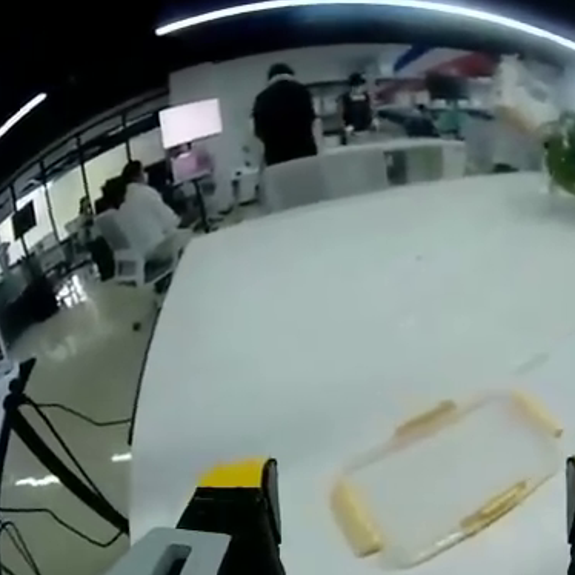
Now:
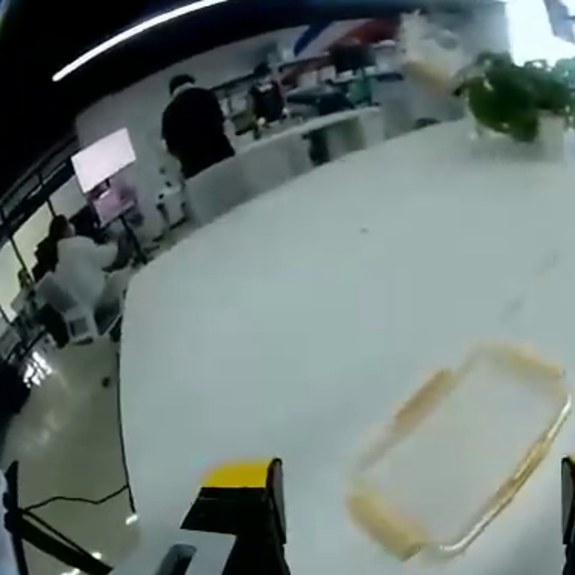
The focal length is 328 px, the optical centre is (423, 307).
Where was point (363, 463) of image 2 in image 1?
[355, 463]
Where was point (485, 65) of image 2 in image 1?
[567, 124]
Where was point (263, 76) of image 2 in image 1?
[357, 85]
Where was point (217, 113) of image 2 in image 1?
[308, 109]
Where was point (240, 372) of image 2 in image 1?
[270, 354]
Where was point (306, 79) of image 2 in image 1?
[400, 98]
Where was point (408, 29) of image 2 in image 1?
[505, 72]
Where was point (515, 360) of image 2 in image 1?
[521, 410]
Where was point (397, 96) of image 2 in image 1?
[483, 135]
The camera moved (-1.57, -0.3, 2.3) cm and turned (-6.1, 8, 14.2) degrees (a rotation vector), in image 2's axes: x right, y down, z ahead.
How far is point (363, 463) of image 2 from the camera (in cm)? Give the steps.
Match in image 1: (355, 463)
Lens distortion: too large to triangulate
Depth by eye: about 24.1 cm
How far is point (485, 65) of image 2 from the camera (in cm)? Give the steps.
Match in image 1: (567, 124)
Lens distortion: too large to triangulate
Depth by eye: about 69.4 cm
